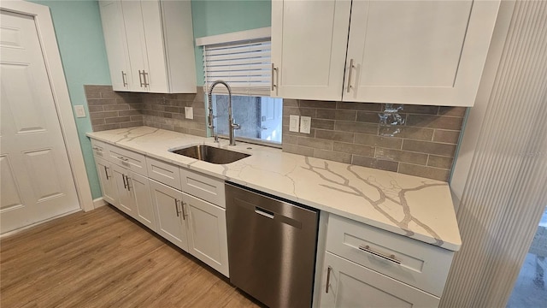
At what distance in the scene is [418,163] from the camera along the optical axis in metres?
1.32

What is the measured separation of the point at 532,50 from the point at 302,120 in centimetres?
117

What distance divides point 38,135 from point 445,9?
331cm

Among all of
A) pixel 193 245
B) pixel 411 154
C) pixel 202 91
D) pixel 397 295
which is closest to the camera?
pixel 397 295

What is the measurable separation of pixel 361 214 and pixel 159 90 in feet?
6.78

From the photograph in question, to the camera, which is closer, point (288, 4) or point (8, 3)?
point (288, 4)

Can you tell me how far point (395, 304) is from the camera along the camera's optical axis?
3.17ft

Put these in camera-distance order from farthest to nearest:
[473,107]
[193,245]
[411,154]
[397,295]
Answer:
1. [193,245]
2. [411,154]
3. [473,107]
4. [397,295]

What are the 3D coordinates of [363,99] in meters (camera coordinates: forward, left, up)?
(1.12, -0.45, 0.27)

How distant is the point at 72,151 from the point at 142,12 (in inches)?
64.8

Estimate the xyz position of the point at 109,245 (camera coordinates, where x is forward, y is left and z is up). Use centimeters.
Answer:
(207, 151, -85)

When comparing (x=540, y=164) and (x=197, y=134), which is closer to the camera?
(x=540, y=164)

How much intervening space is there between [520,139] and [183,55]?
94.7 inches

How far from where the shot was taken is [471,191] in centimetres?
120

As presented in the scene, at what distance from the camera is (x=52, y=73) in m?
2.18

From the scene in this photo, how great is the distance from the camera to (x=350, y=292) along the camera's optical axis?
1068 mm

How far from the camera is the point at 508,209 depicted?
1129mm

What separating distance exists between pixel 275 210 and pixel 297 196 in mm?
176

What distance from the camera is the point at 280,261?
4.14 ft

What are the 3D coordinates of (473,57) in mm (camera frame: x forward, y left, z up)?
(871, -777, 373)

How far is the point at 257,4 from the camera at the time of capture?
169 centimetres

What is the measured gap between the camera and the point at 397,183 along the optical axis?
4.09ft

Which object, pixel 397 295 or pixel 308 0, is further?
pixel 308 0
